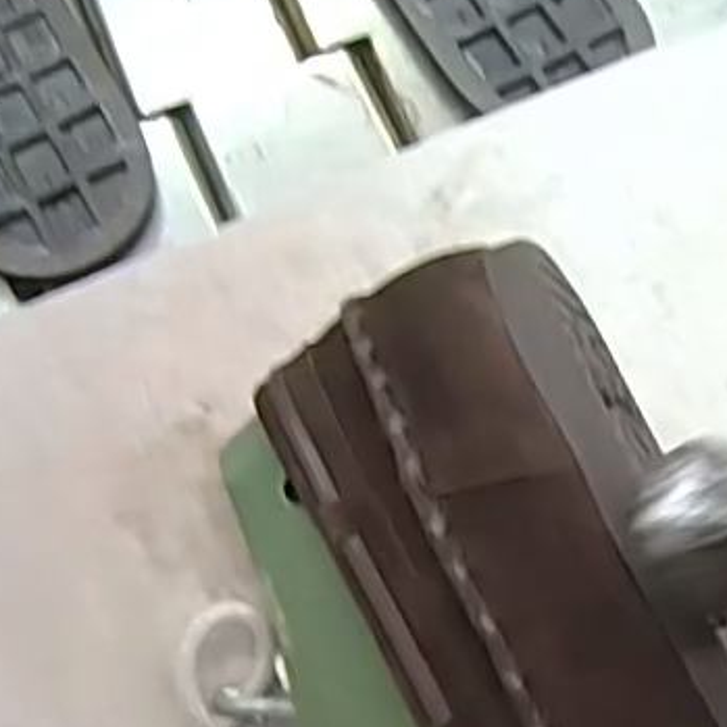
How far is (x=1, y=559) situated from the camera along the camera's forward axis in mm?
282

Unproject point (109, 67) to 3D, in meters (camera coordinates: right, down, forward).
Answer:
(-0.085, -0.099, 0.393)

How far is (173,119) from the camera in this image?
15.35 inches

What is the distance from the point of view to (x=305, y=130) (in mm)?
385

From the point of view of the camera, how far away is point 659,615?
21.1cm

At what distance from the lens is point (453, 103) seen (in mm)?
390

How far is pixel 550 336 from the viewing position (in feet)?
0.75

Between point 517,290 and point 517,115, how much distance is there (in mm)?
112

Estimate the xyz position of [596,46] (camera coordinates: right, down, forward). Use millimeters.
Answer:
(75, -102, 387)

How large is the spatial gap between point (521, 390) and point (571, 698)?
55 mm

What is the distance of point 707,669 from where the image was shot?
0.21 m

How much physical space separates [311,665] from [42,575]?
7.3 centimetres

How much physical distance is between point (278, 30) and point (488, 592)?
246 mm

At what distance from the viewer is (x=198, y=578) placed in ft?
0.93

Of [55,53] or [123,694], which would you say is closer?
[123,694]

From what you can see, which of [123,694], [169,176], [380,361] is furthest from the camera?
[169,176]

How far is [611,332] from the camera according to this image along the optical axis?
0.996ft

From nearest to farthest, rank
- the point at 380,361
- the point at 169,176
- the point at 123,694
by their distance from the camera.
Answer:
the point at 380,361
the point at 123,694
the point at 169,176

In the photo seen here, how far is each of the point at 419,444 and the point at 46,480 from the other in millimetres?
107

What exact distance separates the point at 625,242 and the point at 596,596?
128 millimetres

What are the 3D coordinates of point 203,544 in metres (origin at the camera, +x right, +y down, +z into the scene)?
(-0.039, 0.044, 0.286)

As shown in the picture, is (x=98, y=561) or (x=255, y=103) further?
(x=255, y=103)
